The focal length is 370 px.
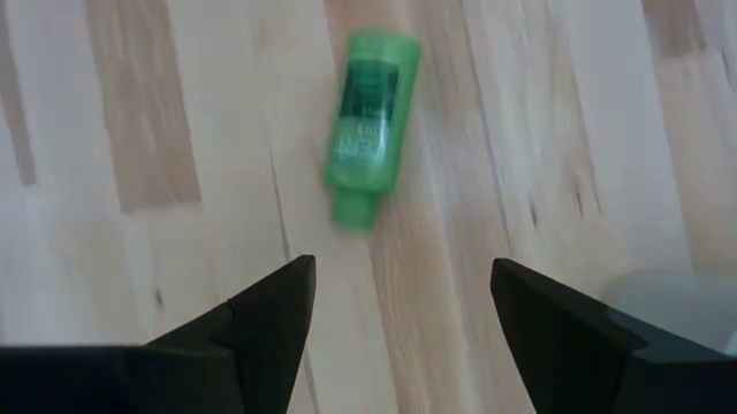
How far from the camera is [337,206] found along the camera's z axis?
0.622 ft

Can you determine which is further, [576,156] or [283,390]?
[576,156]

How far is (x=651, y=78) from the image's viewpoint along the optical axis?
20.8 centimetres

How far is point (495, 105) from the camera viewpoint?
210 millimetres

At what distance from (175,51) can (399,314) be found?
19.6 centimetres

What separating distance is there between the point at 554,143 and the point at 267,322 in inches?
7.62

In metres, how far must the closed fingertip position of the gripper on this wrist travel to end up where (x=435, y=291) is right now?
0.106

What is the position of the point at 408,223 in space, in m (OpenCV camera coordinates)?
(0.021, 0.008, 0.209)

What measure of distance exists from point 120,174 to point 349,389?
17.8 centimetres

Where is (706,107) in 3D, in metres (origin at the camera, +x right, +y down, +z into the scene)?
(0.188, -0.057, 0.208)

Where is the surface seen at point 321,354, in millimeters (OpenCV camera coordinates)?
(-27, 81, 209)

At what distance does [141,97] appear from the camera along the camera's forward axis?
0.698ft

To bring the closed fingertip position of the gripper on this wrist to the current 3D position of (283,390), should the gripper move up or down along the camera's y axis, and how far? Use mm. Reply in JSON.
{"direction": "down", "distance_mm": 21}

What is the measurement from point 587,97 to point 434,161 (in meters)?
0.093

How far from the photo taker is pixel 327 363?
0.209 m

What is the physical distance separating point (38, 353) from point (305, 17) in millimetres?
215

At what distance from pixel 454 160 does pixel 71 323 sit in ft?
0.772

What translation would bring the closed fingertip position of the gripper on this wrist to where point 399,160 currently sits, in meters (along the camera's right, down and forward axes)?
(0.004, -0.044, 0.085)

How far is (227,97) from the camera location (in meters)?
0.212

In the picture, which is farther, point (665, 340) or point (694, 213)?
point (694, 213)

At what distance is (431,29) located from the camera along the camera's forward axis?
211mm

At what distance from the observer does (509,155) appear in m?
0.209

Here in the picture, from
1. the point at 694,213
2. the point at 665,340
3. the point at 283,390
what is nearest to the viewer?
the point at 665,340

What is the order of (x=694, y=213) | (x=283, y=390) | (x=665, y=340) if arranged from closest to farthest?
(x=665, y=340) < (x=283, y=390) < (x=694, y=213)

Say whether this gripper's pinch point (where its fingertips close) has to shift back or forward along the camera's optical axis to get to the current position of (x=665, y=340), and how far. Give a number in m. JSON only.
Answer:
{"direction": "back", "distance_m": 0.048}

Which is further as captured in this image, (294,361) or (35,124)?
(35,124)

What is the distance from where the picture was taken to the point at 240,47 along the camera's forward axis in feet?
0.696
